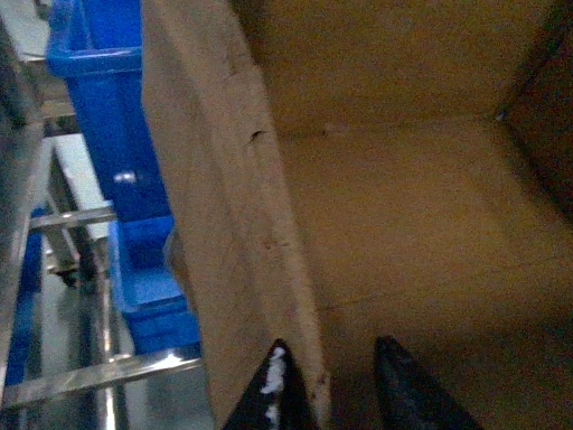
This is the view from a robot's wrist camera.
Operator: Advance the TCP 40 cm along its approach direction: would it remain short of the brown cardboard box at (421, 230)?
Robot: no
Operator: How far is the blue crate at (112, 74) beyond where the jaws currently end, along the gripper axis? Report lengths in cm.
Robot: About 31.1 cm, forward only.
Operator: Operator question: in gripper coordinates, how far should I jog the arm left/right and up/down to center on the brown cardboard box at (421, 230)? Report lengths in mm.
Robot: It's 80 mm right and 79 mm down in the gripper's frame.
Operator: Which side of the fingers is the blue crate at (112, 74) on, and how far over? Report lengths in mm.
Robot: It's 155 mm left.
